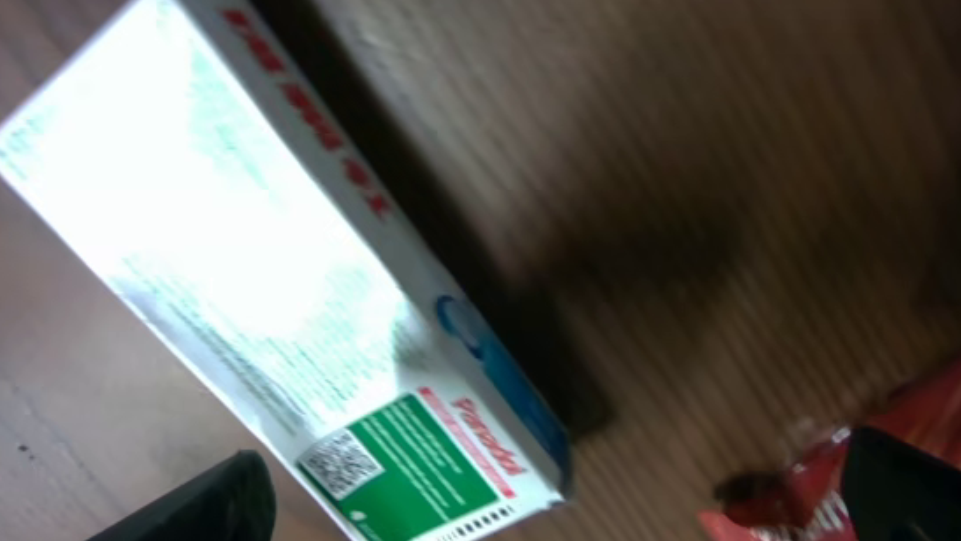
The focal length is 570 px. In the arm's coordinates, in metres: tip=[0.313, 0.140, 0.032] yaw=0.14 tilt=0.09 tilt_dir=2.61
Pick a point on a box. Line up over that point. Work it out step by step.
Box: at (176, 155)
Where the gripper would land: (558, 358)
Offset right in the picture ≈ -0.071 m
Offset up in the picture ≈ 0.049 m
Picture right, in the arm's axes = (cos(yaw), sin(yaw)) = (cos(0.14), sin(0.14)) = (0.990, 0.140)
Picture up, in the arm's axes = (-sin(yaw), cos(yaw)) = (-0.140, 0.990)
Move = offset right · picture right + offset up · picture up = -0.071 · (0.990, 0.140) + 0.049 · (-0.140, 0.990) = (-0.077, 0.039) m
Goal = tip + move = (0.313, 0.140) + (-0.077, 0.039) = (0.236, 0.179) m
Distance to move = √((-0.077)² + 0.039²) = 0.086 m
Lined up already (within 0.02 m)? 0.086 ≥ 0.02, so no
